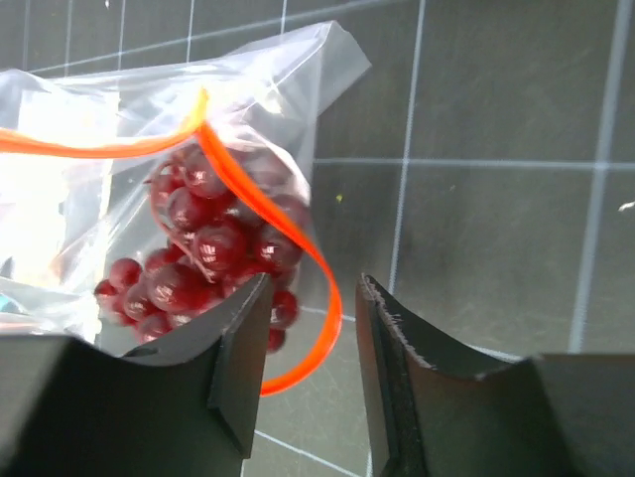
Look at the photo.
From where this photo was taken, how far away is the spot at (437, 198) in centimeters? Answer in a sentence.
From the lens, the spot at (437, 198) is about 23.9 centimetres away.
Judging by depth only, is the spot at (175, 456) nearer to the viewer than the spot at (287, 42)?
Yes.
What is the distance between the spot at (469, 239) and the spot at (175, 456), measured point to point in centimeters? Answer in a sentence.
The distance of the spot at (469, 239) from the spot at (175, 456) is about 20.4 centimetres.
Tell me the distance between the camera and the spot at (460, 272). Use centimeters. Answer in a sentence.
Measured from the camera, the spot at (460, 272) is 23.2 centimetres away.
So how far away from us is the spot at (469, 239) in this picture in centimeters? Answer in a sentence.
The spot at (469, 239) is at a depth of 22.9 centimetres.
What is the depth value of the spot at (368, 226) in centimeters? Answer in a sentence.
Seen from the camera, the spot at (368, 226) lies at a depth of 26.2 centimetres.
Please give distance of the spot at (437, 198) from the spot at (460, 272). Use centimeters. Answer in a sentence.
The Euclidean distance from the spot at (437, 198) to the spot at (460, 272) measures 4.7 centimetres.
